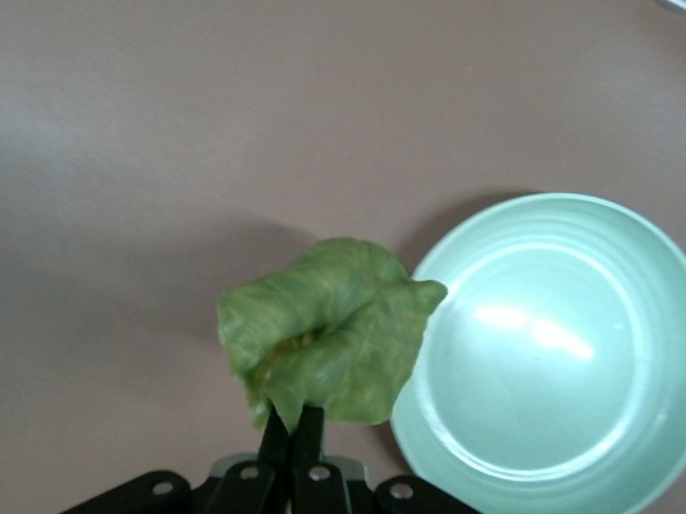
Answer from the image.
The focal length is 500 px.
- Which of the point at <154, 196> and the lettuce near <324, 334> is at the front, depth-wise? Reply in plain English.
- The lettuce near <324, 334> is nearer the lens.
- Which of the point at <53, 469> and the point at <629, 463> is at the front, depth-wise? Reply in plain English.
- The point at <53, 469> is nearer the lens.
- how far apart the point at <629, 463> and the lettuce near <324, 334>
Reply in plain English.
- approx 24 cm
- how far away is the empty mint plate near <631, 463> from the camera in this shot
Reply in plain English.
- The depth is 30 cm.
- Is the point at <678, 298> in excess of 68 cm from the lens? Answer yes or no.
- no
